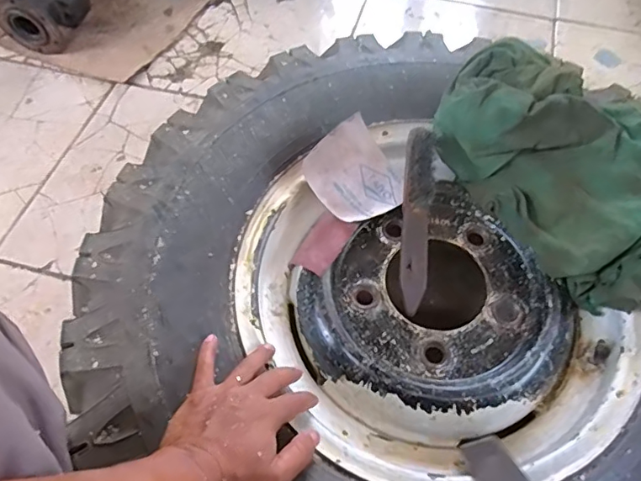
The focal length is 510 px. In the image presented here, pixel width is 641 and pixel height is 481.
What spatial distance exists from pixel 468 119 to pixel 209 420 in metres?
0.43

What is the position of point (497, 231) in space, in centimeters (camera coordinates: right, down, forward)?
(21.4, -1.1, 60.8)

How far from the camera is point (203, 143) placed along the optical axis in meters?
0.61

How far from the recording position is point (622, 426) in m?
0.47

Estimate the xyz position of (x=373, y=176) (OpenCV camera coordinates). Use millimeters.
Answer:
(65, -80, 624)

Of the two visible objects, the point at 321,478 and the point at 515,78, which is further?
the point at 515,78

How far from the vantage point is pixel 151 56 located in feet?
3.33

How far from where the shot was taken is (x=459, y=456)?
49.8 cm

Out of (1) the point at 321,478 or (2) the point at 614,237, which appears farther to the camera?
(2) the point at 614,237

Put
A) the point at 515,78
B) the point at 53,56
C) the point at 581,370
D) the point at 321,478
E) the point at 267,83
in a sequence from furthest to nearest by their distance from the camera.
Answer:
the point at 53,56 → the point at 267,83 → the point at 515,78 → the point at 581,370 → the point at 321,478

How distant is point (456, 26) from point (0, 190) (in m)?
0.93

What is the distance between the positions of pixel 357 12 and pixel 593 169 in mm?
705

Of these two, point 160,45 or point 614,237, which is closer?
point 614,237

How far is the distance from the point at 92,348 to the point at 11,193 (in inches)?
18.98

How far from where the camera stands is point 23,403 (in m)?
0.31

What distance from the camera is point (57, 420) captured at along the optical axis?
1.090 ft

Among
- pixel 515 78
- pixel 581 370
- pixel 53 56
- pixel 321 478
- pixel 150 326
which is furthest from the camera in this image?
pixel 53 56

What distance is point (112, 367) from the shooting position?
0.48 meters

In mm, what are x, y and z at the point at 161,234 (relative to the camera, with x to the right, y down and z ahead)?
(-169, -7, 542)

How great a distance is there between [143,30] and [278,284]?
735 millimetres

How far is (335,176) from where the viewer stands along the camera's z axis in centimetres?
60.9

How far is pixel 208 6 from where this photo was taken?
1.10 meters

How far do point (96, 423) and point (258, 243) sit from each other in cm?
23.9
